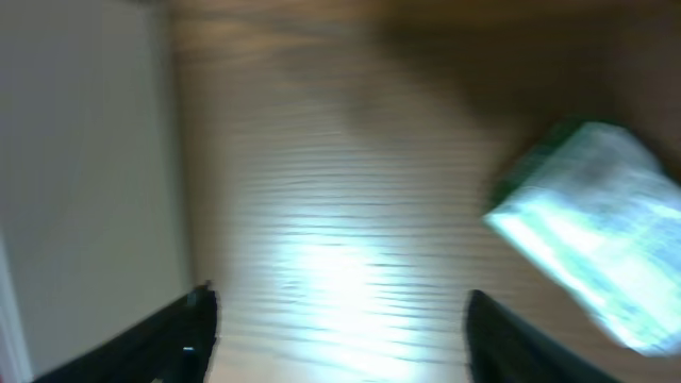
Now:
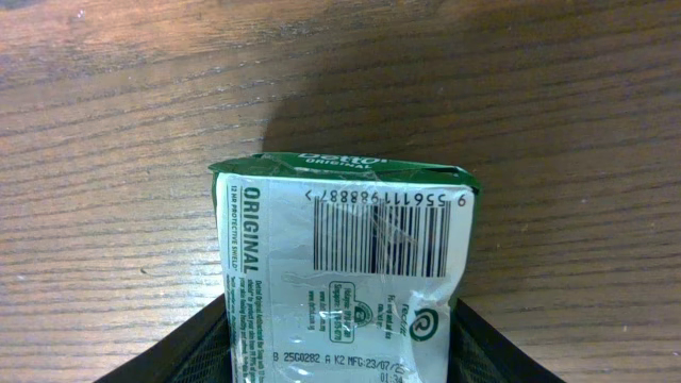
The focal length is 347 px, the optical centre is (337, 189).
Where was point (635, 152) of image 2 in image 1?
out of view
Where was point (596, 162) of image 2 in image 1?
out of view
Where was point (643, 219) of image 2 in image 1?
out of view
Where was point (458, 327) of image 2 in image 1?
on the gripper
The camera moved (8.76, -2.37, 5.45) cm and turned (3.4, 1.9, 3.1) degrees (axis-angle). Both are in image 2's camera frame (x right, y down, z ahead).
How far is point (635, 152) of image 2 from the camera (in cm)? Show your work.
In image 1: out of view, so can't triangulate
Depth ≈ 8.6 cm
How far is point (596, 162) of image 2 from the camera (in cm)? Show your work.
In image 1: out of view, so can't triangulate
Depth ≈ 8.8 cm
